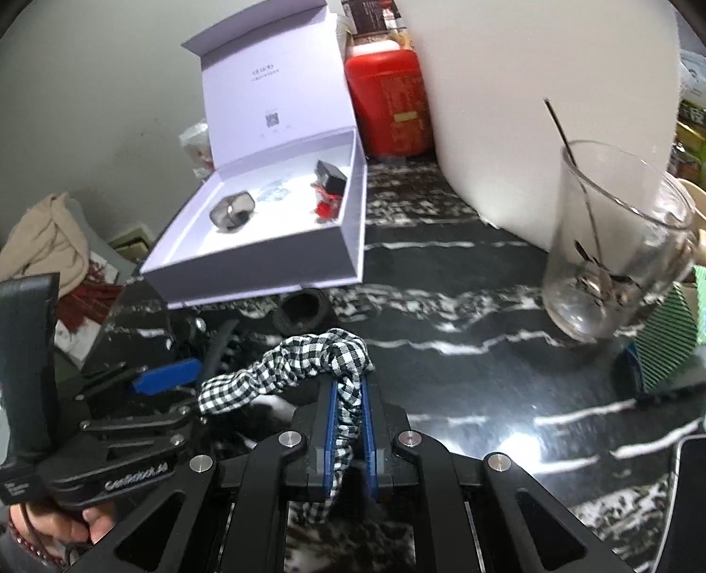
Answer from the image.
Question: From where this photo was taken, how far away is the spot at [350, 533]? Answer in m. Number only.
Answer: 0.116

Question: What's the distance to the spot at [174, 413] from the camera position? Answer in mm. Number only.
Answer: 123

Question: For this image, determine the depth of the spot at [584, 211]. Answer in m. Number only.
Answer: 0.103

